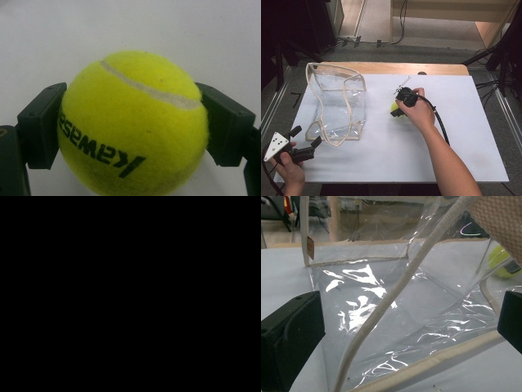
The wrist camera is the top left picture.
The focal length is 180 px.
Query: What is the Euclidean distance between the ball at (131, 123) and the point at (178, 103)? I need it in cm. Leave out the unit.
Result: 2.1
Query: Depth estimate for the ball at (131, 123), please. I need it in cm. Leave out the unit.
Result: 6.5
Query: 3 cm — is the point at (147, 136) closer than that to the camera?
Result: No
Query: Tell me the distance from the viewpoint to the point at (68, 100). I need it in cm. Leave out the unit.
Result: 7.6
